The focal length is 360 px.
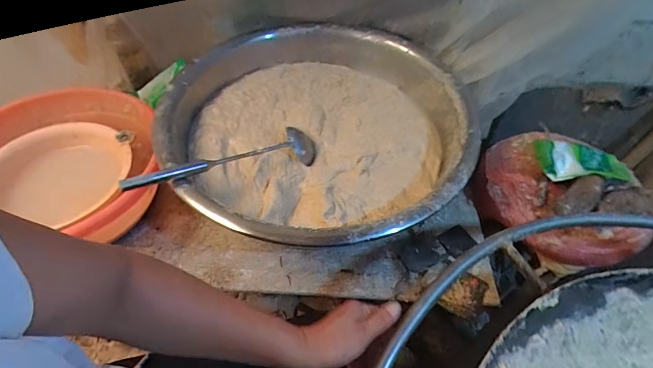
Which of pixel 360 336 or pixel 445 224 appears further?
pixel 445 224

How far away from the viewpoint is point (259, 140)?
743 millimetres

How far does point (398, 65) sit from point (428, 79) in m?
0.103

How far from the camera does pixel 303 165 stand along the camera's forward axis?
70.9 centimetres

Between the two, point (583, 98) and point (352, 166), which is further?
point (583, 98)

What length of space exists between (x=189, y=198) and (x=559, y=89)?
875 mm

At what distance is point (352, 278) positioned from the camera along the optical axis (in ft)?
2.183

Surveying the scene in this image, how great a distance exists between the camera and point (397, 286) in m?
0.659

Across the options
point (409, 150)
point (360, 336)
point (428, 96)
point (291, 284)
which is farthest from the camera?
point (428, 96)

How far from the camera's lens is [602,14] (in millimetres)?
714

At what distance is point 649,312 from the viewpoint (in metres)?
0.418

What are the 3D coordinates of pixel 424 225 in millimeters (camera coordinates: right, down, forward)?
(203, 85, 743)

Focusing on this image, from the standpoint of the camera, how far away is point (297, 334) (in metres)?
0.377

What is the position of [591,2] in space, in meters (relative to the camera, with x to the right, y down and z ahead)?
(0.520, -0.357, 0.707)

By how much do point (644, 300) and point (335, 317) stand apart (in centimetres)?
36.9

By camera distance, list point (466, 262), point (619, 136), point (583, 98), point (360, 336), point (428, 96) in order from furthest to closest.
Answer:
1. point (619, 136)
2. point (583, 98)
3. point (428, 96)
4. point (466, 262)
5. point (360, 336)

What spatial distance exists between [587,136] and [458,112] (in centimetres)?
55.9

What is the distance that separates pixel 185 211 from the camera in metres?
0.748

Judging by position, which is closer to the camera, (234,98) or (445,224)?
(445,224)

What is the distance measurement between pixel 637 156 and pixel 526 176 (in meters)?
0.523

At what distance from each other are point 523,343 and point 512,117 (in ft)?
2.213

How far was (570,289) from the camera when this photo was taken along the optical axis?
0.434 m

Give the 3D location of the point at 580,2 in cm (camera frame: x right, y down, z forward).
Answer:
(50.3, -36.1, 71.4)
